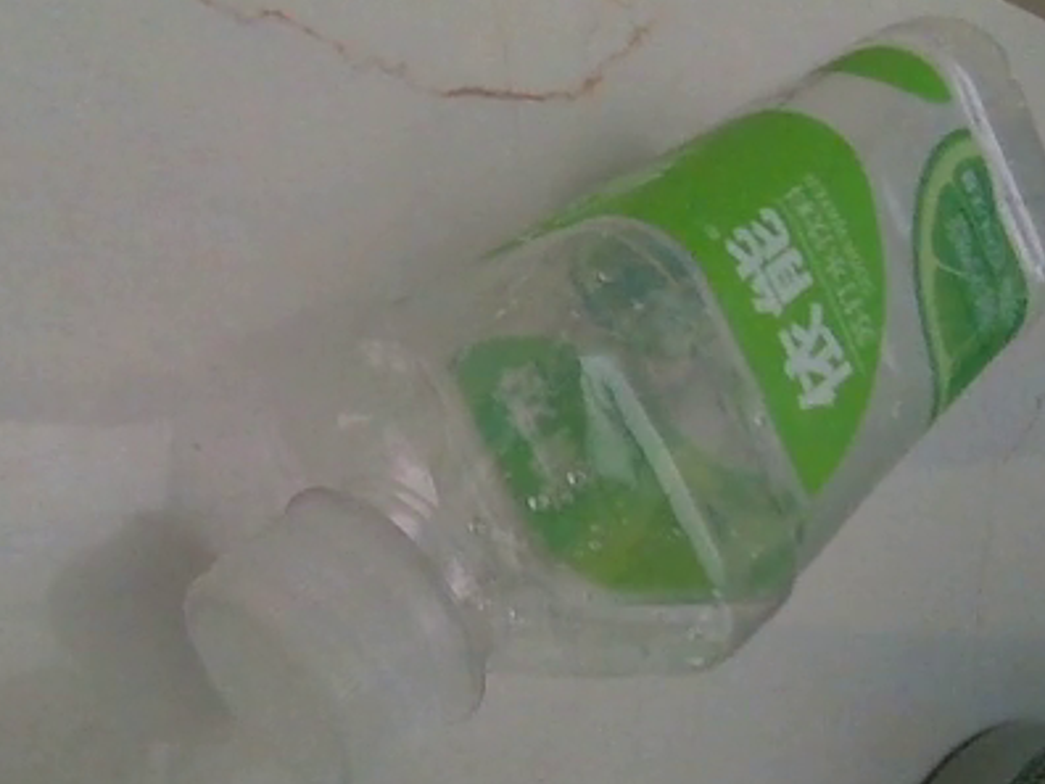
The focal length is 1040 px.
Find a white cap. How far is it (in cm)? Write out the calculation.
Position in the image: (331, 640)
Opposite edges: (266, 531), (395, 743)
Size in pixels = sqrt((395 - 266)**2 + (743 - 531)**2) = 248 px
Real size ~ 2.7 cm
Distance = focal length * real size / size in pixels = 1040 * 2.7 / 248 = 11.3 cm
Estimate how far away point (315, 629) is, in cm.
11.0
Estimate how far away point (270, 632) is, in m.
0.111
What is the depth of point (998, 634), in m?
0.270
